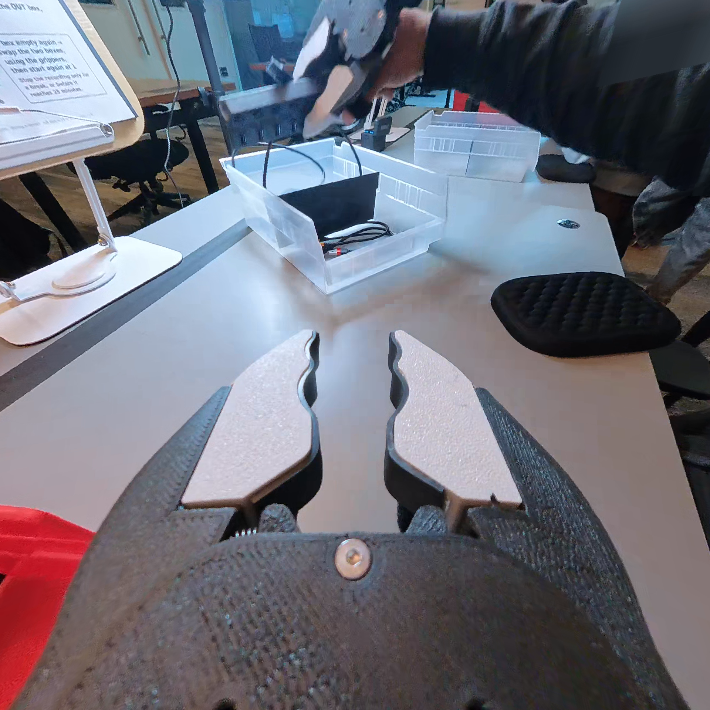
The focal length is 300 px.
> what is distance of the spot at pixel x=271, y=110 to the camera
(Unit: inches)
The camera is 13 in from the spot at pixel x=271, y=110.
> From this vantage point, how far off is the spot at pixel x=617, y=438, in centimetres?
It's 25 cm away.
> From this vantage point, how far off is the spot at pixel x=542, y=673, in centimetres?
4 cm.
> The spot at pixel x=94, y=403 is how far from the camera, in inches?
About 11 in.
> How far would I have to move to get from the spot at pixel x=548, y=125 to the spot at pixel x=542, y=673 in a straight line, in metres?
Best guess: 0.45 m.
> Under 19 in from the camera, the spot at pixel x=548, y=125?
Yes
